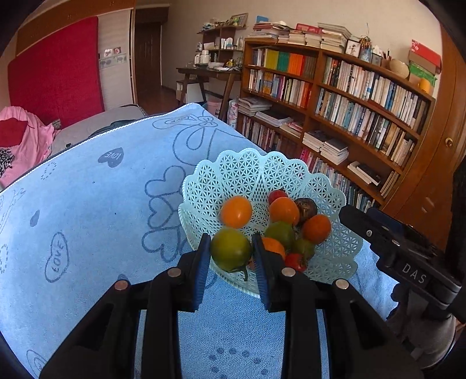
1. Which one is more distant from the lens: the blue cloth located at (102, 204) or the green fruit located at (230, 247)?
the blue cloth
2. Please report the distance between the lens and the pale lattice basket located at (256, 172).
approx. 268 mm
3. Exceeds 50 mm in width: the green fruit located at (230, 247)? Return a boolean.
false
